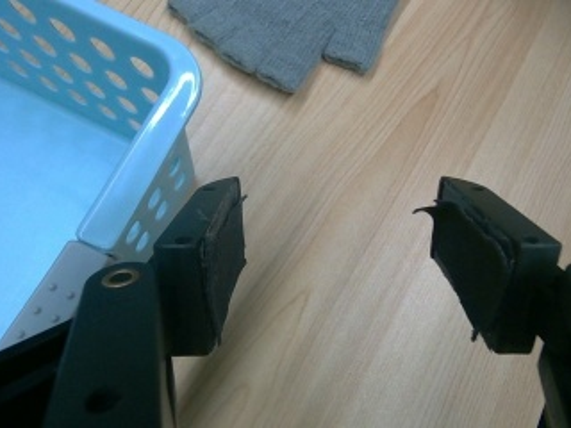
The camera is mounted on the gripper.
| real distance the surface at x=254, y=20 to the surface at x=65, y=296 | 18 centimetres |
| distance from the surface at x=56, y=254 to the surface at x=150, y=359 | 15 centimetres |
| estimated depth of the surface at x=254, y=20 | 22 centimetres |
| Euclidean distance the surface at x=157, y=34 to the surface at x=8, y=284 | 13 centimetres |
| the surface at x=65, y=296 depth | 10 centimetres |
| camera depth of the surface at x=150, y=359 | 6 centimetres |
| lens-to-surface at x=56, y=254 distance | 18 centimetres |
